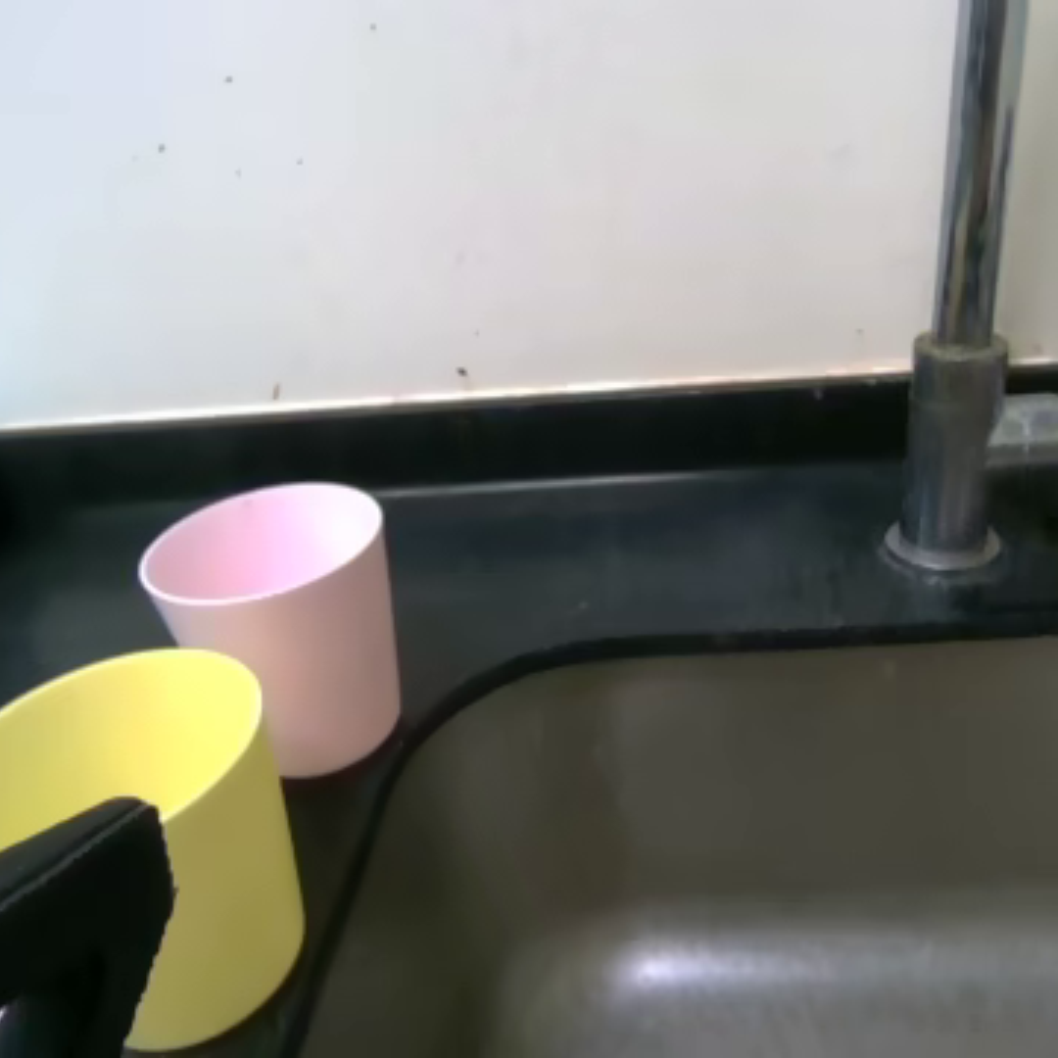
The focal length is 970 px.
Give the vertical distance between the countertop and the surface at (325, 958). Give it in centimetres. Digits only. 0.0
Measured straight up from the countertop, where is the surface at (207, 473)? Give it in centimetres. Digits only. 1.9
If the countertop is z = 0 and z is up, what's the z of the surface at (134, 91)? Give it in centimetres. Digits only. 19.9
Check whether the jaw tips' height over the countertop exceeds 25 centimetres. no
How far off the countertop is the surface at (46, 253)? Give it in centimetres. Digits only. 13.2
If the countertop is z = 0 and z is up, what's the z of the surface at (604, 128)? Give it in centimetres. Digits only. 16.9
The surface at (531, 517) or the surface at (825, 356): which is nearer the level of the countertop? surface at (531, 517)
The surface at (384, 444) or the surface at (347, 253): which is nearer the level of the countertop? surface at (384, 444)
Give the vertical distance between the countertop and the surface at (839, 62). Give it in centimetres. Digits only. 19.0
